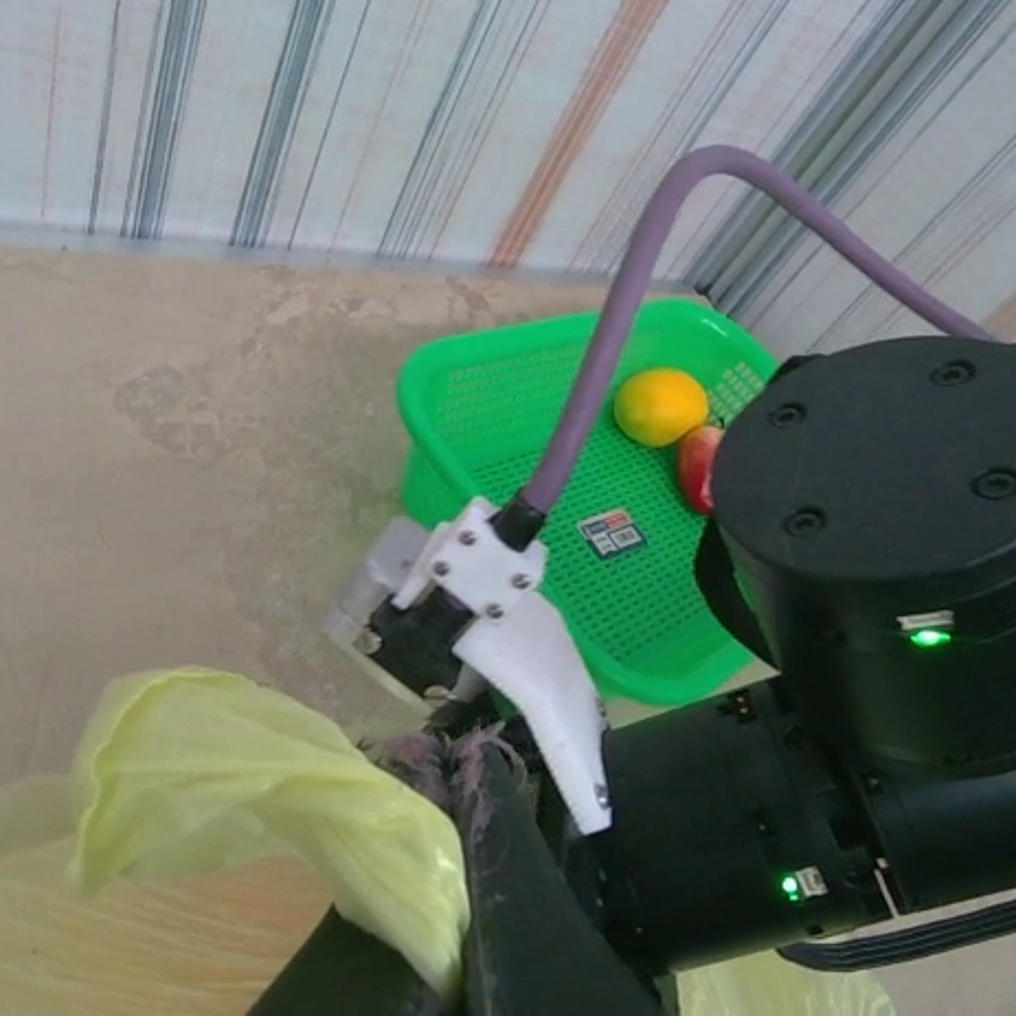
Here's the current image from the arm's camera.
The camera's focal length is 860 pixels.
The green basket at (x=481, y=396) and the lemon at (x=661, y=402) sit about 175mm from each other.
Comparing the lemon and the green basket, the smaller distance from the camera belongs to the green basket.
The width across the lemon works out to 75mm.
